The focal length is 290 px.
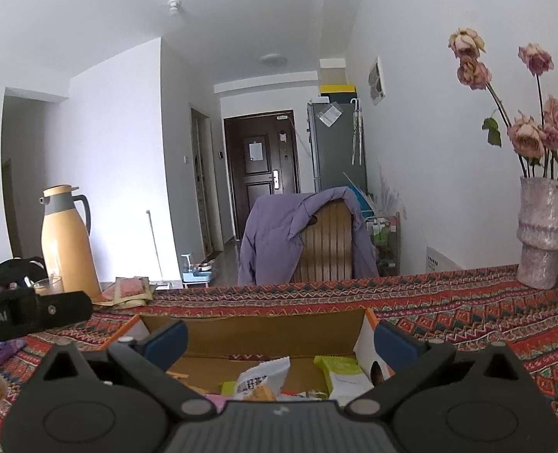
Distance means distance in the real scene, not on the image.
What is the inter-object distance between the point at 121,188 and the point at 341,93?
2.581m

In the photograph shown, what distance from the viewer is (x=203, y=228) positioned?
3.727 m

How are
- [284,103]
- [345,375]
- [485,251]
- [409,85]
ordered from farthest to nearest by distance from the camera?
1. [284,103]
2. [409,85]
3. [485,251]
4. [345,375]

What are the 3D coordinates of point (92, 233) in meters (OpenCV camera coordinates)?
(-2.131, 0.030, 2.791)

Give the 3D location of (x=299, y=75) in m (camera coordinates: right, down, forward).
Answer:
(0.308, -2.411, 4.109)

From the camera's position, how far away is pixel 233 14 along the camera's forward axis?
7.378ft

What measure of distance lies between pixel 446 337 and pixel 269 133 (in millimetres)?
4673

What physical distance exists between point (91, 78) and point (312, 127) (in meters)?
2.673

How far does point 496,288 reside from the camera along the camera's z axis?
1.542ft

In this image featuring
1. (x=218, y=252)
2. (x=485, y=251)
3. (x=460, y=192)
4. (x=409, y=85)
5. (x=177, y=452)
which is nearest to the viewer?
(x=177, y=452)

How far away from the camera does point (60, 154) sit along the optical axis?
2678mm

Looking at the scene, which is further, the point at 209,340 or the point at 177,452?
the point at 209,340

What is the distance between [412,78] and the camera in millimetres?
1329

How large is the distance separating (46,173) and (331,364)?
13.102 ft

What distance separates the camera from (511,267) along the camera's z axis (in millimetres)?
572

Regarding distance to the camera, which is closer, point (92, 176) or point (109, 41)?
point (109, 41)

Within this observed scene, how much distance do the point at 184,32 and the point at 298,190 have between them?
3059 millimetres

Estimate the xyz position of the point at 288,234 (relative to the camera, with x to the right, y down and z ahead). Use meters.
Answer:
(0.040, 0.031, 1.183)

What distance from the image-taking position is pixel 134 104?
100.32 inches

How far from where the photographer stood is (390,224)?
6.472ft

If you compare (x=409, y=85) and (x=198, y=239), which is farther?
(x=198, y=239)

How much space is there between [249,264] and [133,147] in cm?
218.1

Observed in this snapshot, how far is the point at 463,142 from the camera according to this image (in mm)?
954
